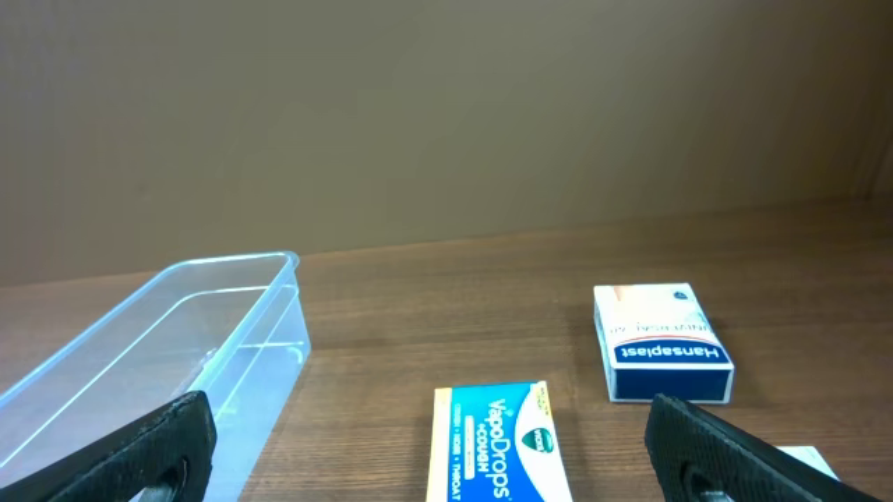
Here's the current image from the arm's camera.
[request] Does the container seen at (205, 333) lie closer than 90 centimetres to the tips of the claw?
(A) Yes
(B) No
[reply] A
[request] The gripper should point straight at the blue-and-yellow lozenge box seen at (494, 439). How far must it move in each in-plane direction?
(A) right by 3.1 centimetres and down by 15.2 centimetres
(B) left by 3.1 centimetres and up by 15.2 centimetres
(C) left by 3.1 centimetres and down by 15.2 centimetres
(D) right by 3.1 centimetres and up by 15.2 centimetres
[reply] A
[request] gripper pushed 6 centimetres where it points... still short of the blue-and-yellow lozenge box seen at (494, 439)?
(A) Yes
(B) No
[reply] A
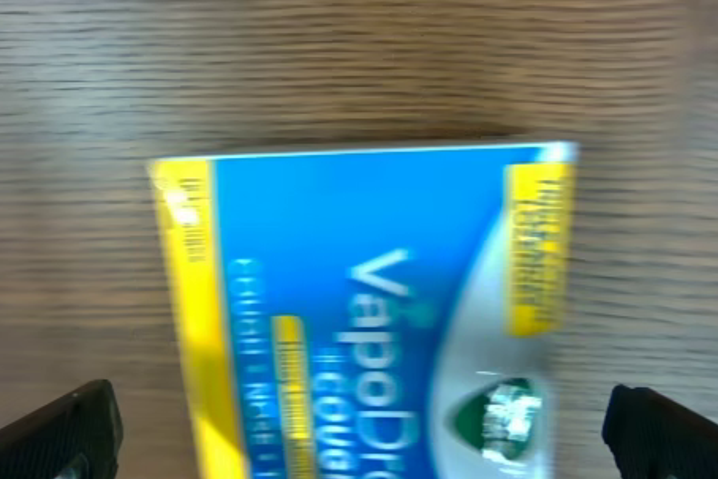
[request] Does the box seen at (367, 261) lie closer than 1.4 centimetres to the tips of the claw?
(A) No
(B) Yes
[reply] A
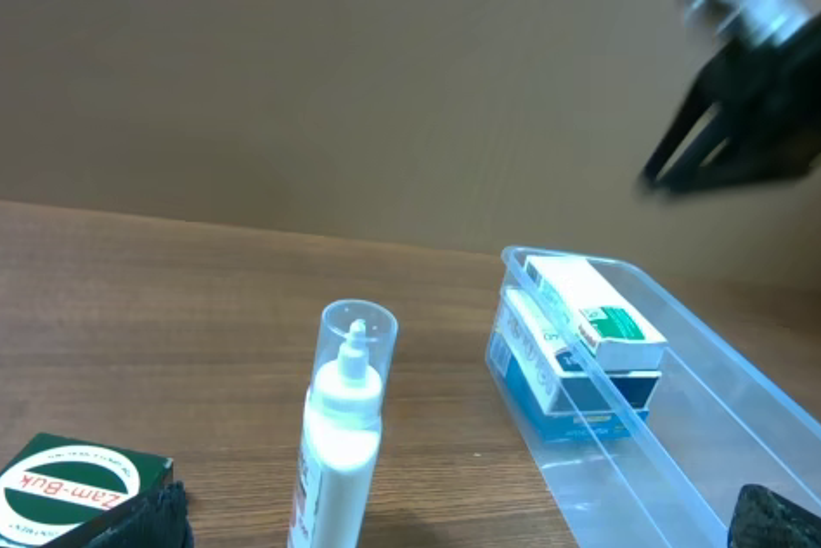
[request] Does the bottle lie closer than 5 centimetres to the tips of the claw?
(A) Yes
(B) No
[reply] B
